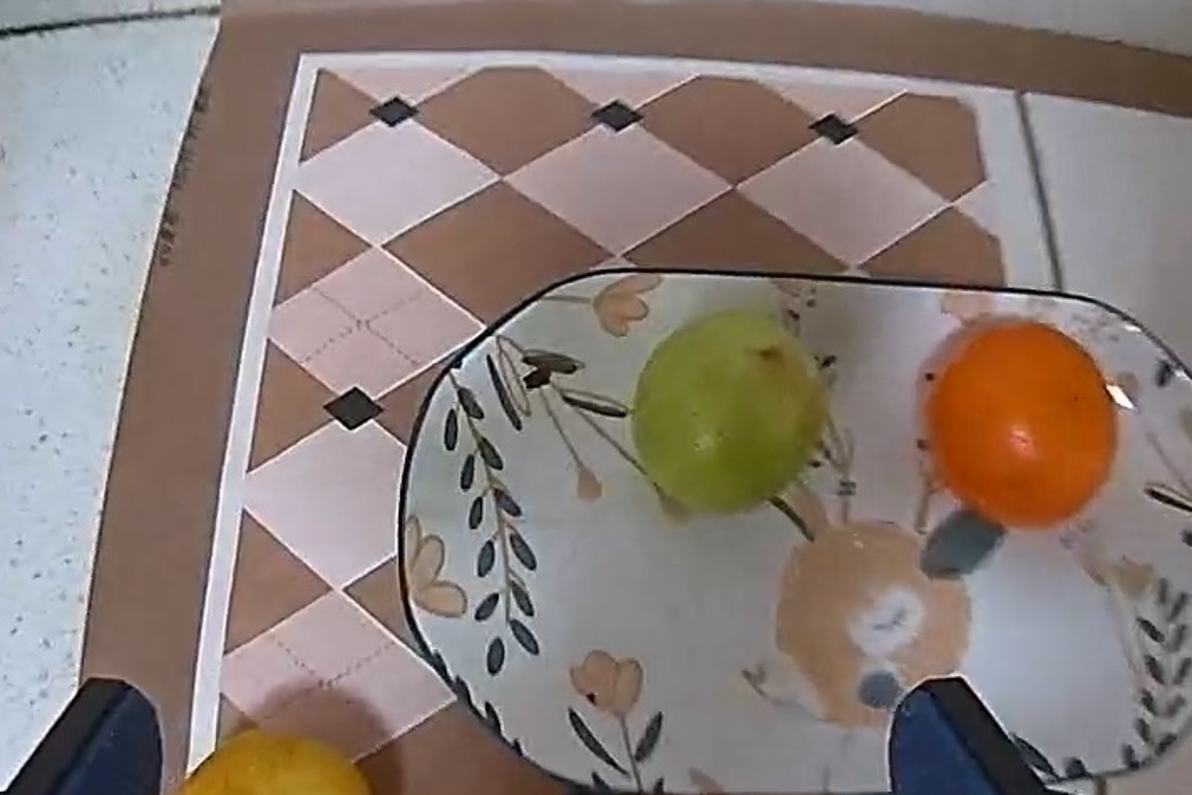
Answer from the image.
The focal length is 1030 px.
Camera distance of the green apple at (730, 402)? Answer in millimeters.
263mm
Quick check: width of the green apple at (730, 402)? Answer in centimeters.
5.4cm
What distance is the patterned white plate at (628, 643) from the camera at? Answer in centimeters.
29.6cm
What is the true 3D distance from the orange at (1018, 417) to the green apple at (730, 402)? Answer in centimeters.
8.7cm
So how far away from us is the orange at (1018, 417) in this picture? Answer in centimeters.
26.7cm
